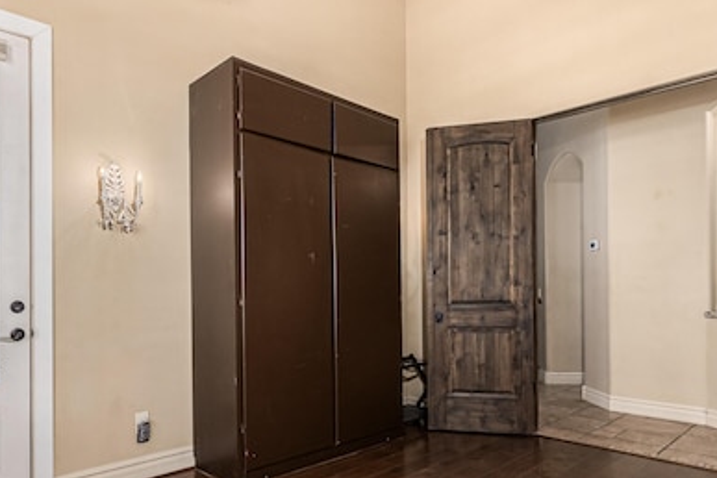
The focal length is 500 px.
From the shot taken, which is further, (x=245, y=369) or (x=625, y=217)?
(x=625, y=217)

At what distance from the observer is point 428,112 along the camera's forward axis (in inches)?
187

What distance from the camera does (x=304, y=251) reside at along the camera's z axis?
10.4 feet

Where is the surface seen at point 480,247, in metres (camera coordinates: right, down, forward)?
(0.94, 0.09, 4.04)

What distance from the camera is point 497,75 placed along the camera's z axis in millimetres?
4341

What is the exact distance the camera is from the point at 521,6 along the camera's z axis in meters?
4.29

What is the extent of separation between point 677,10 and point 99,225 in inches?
150

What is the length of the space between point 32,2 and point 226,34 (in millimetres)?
1193

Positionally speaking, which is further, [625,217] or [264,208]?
[625,217]

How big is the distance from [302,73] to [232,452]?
9.31 feet

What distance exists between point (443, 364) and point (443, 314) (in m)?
0.40

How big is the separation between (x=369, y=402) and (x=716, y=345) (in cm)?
298

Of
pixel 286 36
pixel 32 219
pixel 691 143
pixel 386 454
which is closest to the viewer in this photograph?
pixel 32 219

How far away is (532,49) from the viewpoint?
4.18 meters

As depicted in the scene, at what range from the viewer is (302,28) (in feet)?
13.4

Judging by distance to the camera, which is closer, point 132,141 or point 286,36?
point 132,141

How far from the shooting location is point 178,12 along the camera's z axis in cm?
328

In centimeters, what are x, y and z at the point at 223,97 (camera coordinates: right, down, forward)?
(-80, -81, 298)

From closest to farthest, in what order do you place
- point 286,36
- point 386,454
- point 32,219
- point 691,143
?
1. point 32,219
2. point 386,454
3. point 286,36
4. point 691,143

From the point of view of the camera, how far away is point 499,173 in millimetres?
4069

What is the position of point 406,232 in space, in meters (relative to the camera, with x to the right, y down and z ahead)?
(0.42, -0.03, 4.68)

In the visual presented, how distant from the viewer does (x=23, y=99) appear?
2.57 meters

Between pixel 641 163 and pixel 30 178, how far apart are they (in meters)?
4.88
